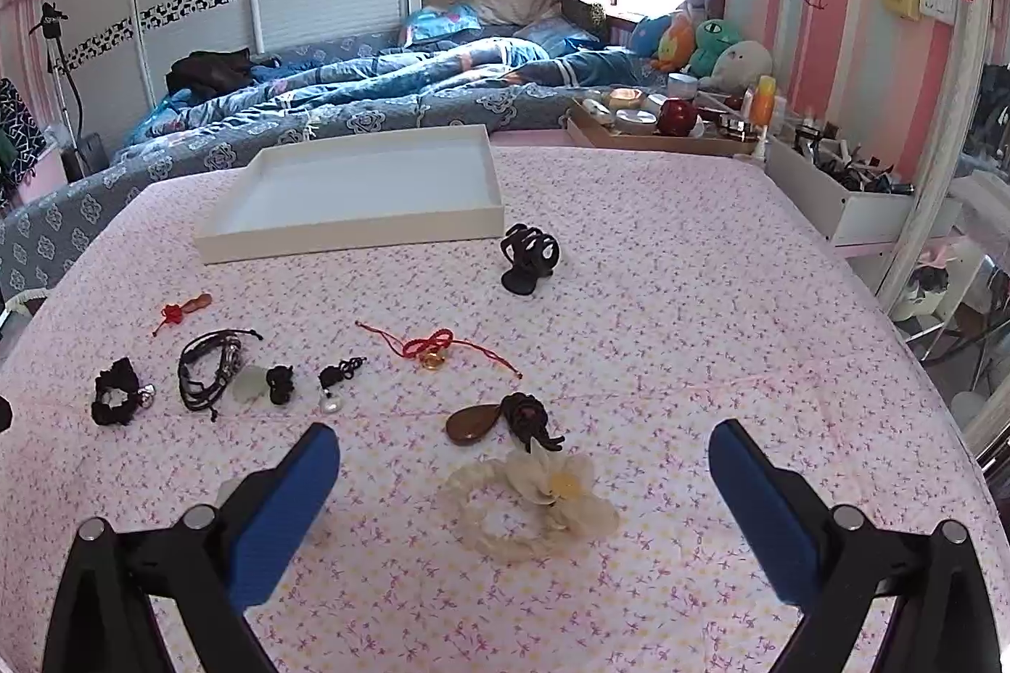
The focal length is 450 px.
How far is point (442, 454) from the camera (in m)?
0.254
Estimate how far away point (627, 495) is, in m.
0.232
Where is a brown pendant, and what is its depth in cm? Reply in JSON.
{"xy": [472, 420], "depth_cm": 26.6}
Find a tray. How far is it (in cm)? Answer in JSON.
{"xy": [352, 241], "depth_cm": 40.3}
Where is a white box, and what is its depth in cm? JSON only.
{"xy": [847, 208], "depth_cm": 55.9}
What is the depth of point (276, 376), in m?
0.271
